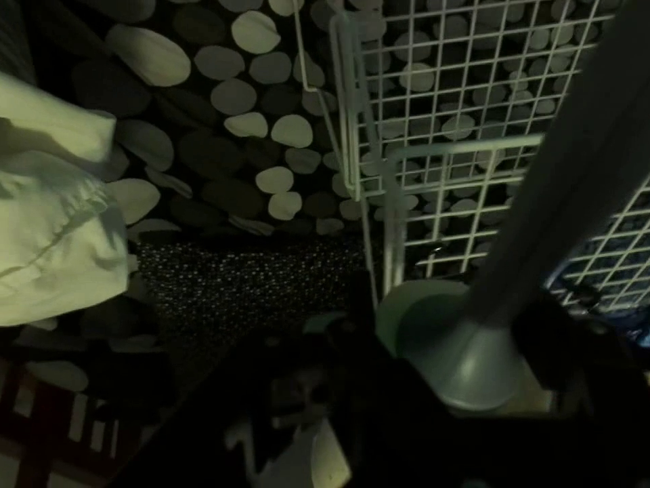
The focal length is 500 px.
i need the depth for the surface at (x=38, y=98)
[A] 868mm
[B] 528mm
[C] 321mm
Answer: C
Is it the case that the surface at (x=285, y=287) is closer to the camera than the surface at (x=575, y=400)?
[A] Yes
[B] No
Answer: B
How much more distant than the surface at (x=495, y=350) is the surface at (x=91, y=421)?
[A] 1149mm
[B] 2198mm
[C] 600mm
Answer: A
